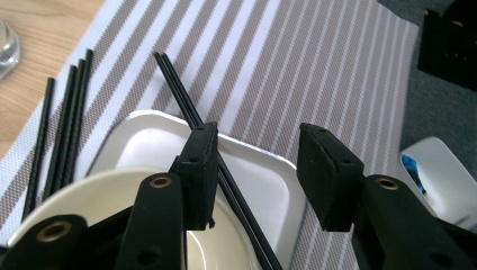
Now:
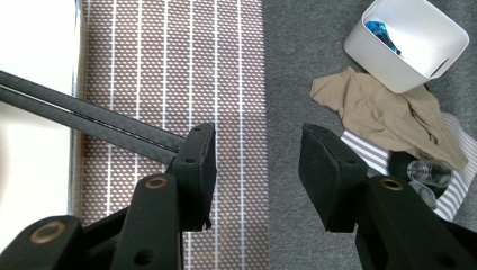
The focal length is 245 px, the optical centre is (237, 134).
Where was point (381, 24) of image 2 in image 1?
[413, 161]
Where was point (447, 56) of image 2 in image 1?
[467, 213]
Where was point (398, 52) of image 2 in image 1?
[424, 191]
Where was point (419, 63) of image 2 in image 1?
[440, 208]
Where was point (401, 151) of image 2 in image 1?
out of view
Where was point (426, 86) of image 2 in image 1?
hidden
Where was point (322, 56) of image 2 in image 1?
hidden
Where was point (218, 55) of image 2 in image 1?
hidden
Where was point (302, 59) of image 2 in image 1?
hidden
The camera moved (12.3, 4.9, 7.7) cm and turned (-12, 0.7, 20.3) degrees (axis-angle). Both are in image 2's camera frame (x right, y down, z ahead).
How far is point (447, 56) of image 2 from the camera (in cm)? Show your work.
In image 1: (467, 213)
Lens distortion: small
Without the rotation = (467, 213) rotated by (12, -0.7, -20.3) degrees = (463, 79)
Parallax in y = 79 − 56 = 23 px
Pixels from centre = 79 − 134 = -55 px
Depth = (focal length × move down − pixels from centre × move ahead) ÷ parallax = (245 × 4.9 − (-55) × 7.7) ÷ 23 = (1200.5 − (-423.5)) ÷ 23 = 1624 ÷ 23 = 70.6 cm
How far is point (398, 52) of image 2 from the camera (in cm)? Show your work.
In image 1: (424, 191)
Lens distortion: small
Without the rotation = (424, 191) rotated by (12, -0.7, -20.3) degrees = (419, 73)
Parallax in x = 419 − 398 = 21 px
Pixels from centre = 419 − 237 = 182 px
Depth = (focal length × move right − pixels from centre × move ahead) ÷ parallax = (245 × 12.3 − 182 × 7.7) ÷ 21 = (3013.5 − 1401.4) ÷ 21 = 1612.1 ÷ 21 = 76.8 cm
